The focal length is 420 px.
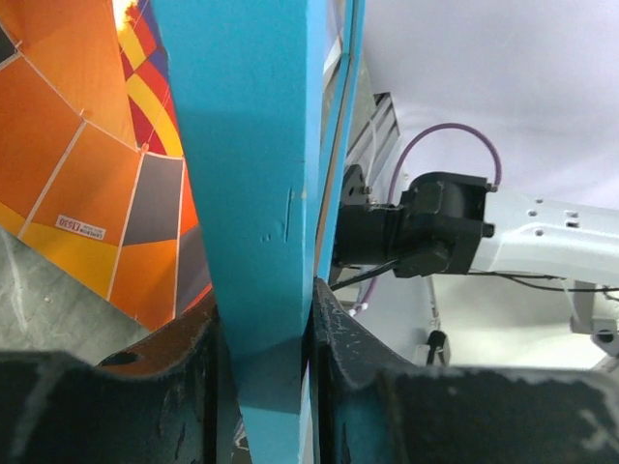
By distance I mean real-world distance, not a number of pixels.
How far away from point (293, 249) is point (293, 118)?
2.8 centimetres

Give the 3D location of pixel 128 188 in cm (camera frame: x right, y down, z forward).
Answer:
(-9.7, -2.4, 22.0)

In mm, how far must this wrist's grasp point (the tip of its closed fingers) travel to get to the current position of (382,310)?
476

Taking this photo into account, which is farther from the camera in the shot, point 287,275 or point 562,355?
point 562,355

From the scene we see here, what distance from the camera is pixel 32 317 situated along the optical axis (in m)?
0.182

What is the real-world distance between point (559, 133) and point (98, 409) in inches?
26.08

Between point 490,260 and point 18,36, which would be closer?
point 18,36

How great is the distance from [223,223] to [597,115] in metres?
0.622

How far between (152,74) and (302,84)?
0.207 meters

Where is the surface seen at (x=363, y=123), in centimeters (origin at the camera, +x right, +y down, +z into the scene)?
(6.9, -14.0, 54.2)

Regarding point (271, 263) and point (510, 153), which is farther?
point (510, 153)

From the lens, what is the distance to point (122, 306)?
0.705ft

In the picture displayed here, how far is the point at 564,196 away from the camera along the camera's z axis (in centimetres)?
62.7

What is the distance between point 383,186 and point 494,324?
0.633 meters

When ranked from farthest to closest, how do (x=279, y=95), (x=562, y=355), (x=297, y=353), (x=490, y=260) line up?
(x=562, y=355) → (x=490, y=260) → (x=297, y=353) → (x=279, y=95)

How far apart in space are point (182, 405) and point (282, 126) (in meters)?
0.045

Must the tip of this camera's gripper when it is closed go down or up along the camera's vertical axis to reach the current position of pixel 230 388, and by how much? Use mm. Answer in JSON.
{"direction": "down", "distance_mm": 21}

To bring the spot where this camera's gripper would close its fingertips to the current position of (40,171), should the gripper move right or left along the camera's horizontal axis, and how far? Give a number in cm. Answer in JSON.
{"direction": "left", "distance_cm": 10.8}

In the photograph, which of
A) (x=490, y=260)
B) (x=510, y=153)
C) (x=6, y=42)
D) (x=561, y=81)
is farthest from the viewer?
(x=510, y=153)

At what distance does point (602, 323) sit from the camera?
27.94 inches

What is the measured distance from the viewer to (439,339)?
797mm

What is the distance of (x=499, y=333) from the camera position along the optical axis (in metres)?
1.044

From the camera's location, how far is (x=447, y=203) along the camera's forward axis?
0.361 m

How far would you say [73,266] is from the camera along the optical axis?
7.56 inches

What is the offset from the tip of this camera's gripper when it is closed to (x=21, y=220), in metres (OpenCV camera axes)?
(-0.111, -0.023, 0.023)

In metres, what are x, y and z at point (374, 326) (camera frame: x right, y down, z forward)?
(0.088, 0.128, 0.567)

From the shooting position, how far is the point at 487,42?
54.0 centimetres
